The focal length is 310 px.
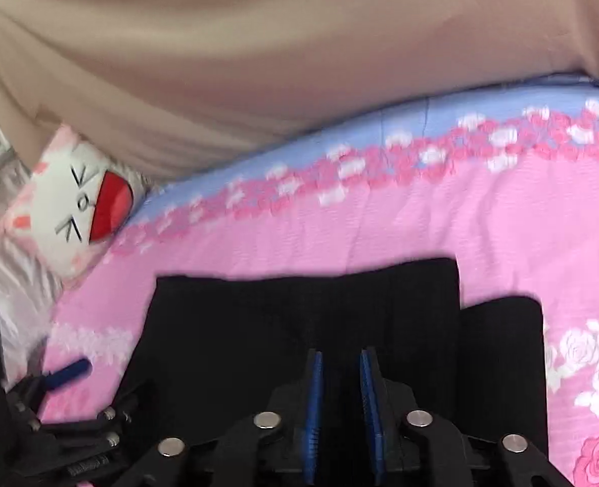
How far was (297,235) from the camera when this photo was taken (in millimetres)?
338

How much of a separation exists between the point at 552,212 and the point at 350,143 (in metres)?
0.304

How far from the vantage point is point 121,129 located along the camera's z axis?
578 millimetres

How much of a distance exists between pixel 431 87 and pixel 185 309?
0.415 metres

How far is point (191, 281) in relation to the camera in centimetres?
28.2

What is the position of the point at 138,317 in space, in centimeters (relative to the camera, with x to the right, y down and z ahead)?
(-22.7, 9.4, 38.7)

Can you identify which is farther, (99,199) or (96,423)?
(99,199)

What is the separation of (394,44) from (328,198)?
212 mm

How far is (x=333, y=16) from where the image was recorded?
297 mm

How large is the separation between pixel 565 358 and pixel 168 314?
0.314 m

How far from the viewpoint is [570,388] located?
110 mm

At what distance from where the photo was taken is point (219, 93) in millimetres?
439

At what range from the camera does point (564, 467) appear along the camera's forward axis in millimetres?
83

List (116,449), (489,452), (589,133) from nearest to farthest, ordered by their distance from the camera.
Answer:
1. (489,452)
2. (116,449)
3. (589,133)

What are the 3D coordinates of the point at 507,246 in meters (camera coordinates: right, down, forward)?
(0.156, -0.002, 0.200)

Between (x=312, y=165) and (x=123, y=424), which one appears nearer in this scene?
(x=123, y=424)

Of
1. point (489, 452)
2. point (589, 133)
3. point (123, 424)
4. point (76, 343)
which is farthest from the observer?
point (76, 343)

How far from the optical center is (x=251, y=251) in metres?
0.358

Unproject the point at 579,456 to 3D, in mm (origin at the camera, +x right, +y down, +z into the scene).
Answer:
(141, 105, 81)

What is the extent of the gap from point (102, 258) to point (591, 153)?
3.157 ft

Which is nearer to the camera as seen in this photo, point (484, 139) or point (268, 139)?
point (484, 139)

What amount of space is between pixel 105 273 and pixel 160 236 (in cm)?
18.8

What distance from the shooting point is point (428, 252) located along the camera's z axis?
0.769 feet
